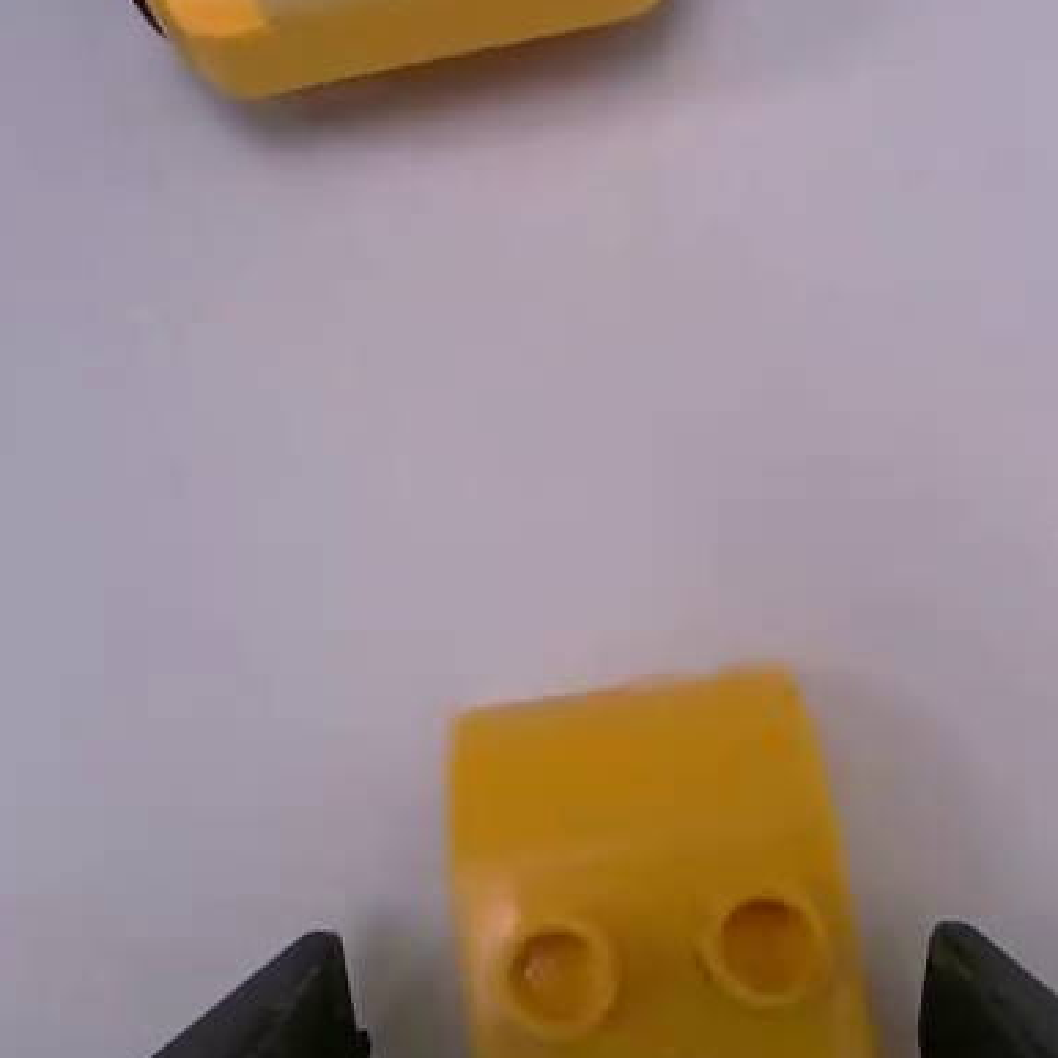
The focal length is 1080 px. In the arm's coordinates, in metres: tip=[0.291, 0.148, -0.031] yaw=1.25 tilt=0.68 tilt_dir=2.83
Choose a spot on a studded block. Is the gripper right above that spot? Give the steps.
Studded block: at (656, 790)
Going straight down, the gripper lands at: (641, 993)
Offset right in the picture: about 0.002 m
Offset up in the picture: about 0.016 m
Picture right, in the arm's axes = (cos(yaw), sin(yaw)) = (cos(1.25), sin(1.25)) = (0.315, 0.949)
Picture up, in the arm's axes = (-sin(yaw), cos(yaw)) = (-0.949, 0.315)
Move = offset right * picture right + offset up * picture up = 0.002 * (0.315, 0.949) + 0.016 * (-0.949, 0.315) = (-0.015, 0.007) m
Goal = tip + move = (0.291, 0.148) + (-0.015, 0.007) = (0.276, 0.155) m
Distance to move = sqrt((-0.015)^2 + 0.007^2) = 0.017 m
Lined up (within 0.02 m)? 0.017 < 0.02, so yes
